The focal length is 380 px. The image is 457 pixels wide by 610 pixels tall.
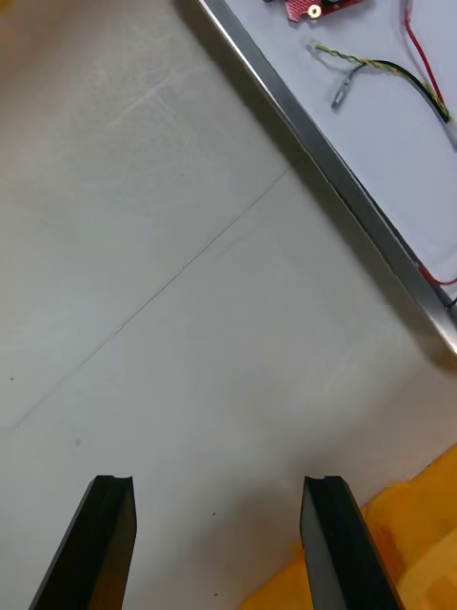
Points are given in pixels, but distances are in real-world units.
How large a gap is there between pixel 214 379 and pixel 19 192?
0.175 metres

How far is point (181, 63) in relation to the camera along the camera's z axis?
0.229 m

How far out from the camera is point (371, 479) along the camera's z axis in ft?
0.869

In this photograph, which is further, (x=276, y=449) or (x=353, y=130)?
(x=276, y=449)

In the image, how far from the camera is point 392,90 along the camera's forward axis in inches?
9.08

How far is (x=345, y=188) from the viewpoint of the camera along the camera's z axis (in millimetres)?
227

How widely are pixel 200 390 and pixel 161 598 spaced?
0.533 ft

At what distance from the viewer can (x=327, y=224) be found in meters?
0.242

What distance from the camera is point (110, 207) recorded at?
239 millimetres

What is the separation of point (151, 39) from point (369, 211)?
0.169 meters

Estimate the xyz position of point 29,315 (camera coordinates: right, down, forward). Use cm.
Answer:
(-12.7, 0.7, 24.8)

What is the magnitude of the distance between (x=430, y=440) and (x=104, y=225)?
0.879ft

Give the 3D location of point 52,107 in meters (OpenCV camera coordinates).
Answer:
(-0.104, -0.123, 0.231)

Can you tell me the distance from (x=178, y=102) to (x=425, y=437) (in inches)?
11.00

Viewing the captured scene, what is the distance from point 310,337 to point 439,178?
13.1cm

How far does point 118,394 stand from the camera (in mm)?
255

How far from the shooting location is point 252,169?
0.237m

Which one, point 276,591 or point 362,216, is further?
point 276,591

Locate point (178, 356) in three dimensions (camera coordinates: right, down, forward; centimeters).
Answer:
(-2.8, 3.5, 25.2)

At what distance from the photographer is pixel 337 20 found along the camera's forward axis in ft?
0.739
